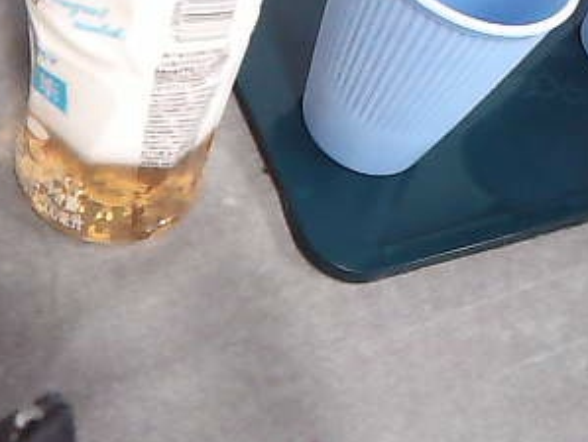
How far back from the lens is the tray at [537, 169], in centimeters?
~41.2 centimetres.
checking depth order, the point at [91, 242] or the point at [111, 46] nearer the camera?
The point at [111, 46].
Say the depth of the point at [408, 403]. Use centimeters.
~34.4 centimetres.
